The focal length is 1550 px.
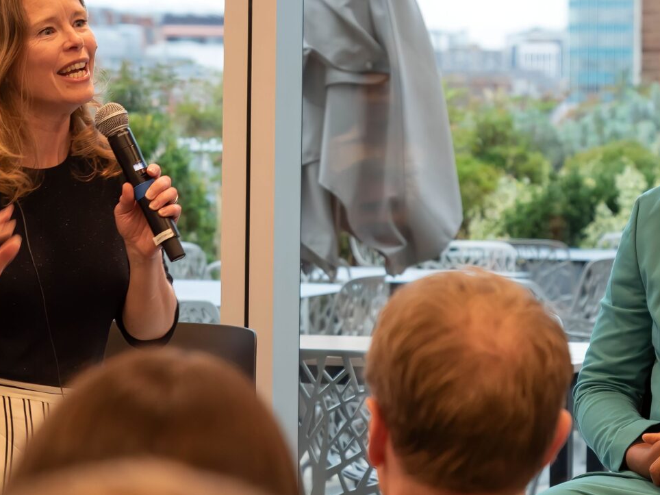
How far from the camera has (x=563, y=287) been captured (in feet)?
14.8

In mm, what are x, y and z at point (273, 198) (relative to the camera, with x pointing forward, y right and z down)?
(4043, -147, -127)

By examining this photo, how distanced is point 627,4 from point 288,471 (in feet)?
10.7

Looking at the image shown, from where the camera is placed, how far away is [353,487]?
4.37 m

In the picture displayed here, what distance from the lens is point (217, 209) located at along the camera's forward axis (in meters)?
4.27

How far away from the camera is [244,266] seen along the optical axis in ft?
13.5

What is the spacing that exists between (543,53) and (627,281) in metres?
1.24

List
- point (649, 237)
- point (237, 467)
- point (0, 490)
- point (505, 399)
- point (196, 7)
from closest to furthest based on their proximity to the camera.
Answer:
point (237, 467) < point (505, 399) < point (0, 490) < point (649, 237) < point (196, 7)

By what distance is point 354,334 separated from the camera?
14.5 feet

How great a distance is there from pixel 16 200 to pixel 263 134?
1.14m

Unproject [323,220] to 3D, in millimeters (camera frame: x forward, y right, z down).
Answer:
(4385, -18, -76)

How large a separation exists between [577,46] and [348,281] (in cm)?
95

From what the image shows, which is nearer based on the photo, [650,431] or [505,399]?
[505,399]

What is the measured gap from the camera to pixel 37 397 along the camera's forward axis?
2.93 metres

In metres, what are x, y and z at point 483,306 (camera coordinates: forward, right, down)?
(1.78, 0.18, 0.07)

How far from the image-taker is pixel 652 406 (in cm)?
333

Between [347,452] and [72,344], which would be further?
[347,452]

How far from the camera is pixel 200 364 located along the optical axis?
5.02 ft

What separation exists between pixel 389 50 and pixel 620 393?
145 centimetres

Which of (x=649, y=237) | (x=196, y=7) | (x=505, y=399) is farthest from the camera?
(x=196, y=7)

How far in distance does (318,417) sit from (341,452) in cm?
13

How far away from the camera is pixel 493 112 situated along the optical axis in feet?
14.7

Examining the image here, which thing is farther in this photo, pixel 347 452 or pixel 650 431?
pixel 347 452
